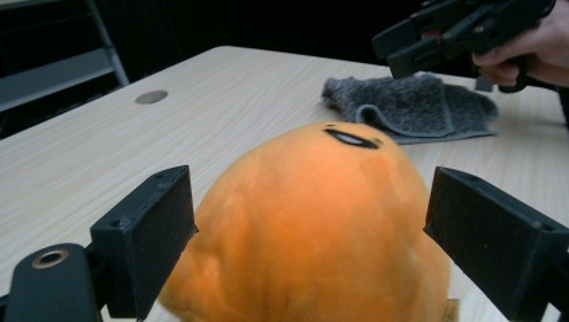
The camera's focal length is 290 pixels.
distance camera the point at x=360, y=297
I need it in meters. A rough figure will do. 0.09 meters.
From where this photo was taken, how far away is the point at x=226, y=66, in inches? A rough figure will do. 21 inches.
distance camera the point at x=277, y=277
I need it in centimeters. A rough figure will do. 9 centimeters.
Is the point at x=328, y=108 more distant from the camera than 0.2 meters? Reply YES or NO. YES.
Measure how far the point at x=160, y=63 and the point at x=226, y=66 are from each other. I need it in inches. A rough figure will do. 69 inches.
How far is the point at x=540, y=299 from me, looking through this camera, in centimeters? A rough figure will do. 6 centimeters.
